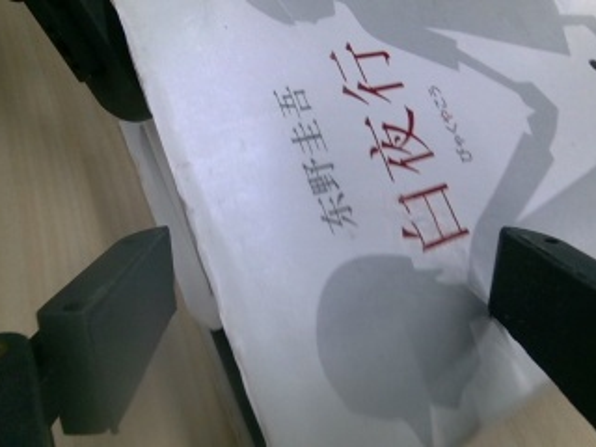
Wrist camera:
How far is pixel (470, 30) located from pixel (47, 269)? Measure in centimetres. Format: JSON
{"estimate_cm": 16.0}
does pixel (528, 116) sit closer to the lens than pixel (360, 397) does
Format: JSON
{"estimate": false}
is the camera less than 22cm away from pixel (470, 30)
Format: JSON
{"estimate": true}
